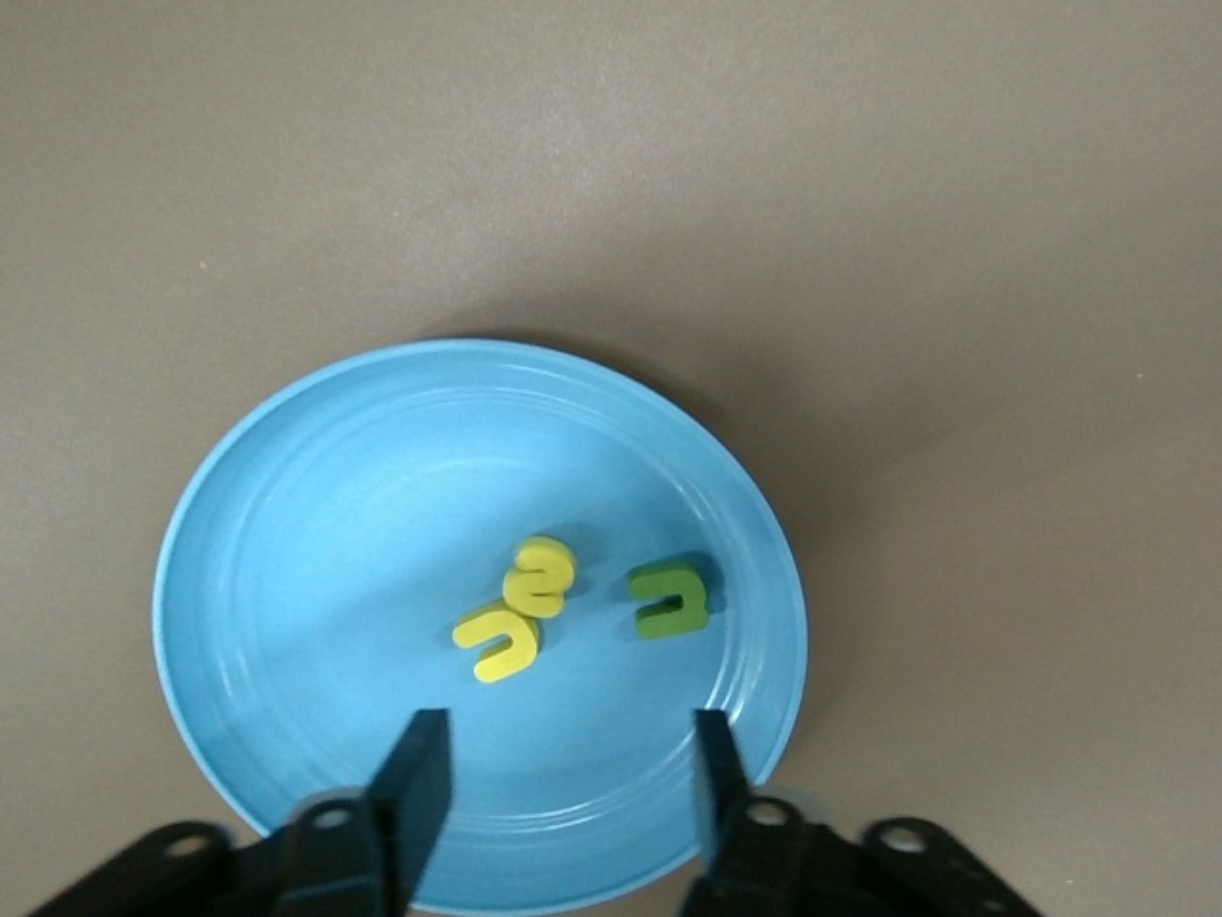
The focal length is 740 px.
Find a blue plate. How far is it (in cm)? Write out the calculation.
Location: (287, 514)
Edges: (188, 486), (777, 762)
Apparent size = √((777 − 188)² + (762 − 486)²) = 650 px
Actual size ≈ 19.5 cm
Distance from the camera = focal length × actual size ÷ apparent size = 740 × 19.5 ÷ 650 = 22.2 cm
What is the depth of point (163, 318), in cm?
21.6
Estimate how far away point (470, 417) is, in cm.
22.1
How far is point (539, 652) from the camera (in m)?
0.245
